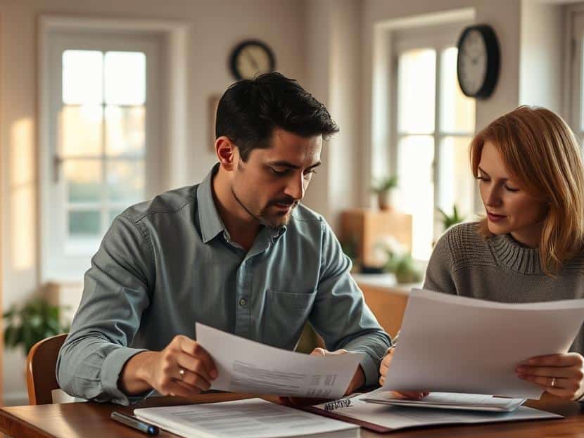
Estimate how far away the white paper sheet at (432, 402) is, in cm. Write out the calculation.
Edge pixels: (360, 395), (522, 405)
True size across the line of sight ~ 29.3 cm
Apparent size = sqrt((522 - 360)**2 + (405 - 395)**2) = 162 px
Focal length ~ 1130 px
Distance = focal length * true size / apparent size = 1130 * 29.3 / 162 = 204.4 cm
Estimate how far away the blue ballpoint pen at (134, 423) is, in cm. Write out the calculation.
Edge pixels: (111, 413), (158, 433)
True size across the line of sight ~ 8.2 cm
Apparent size = sqrt((158 - 111)**2 + (433 - 413)**2) = 51 px
Distance = focal length * true size / apparent size = 1130 * 8.2 / 51 = 181.7 cm
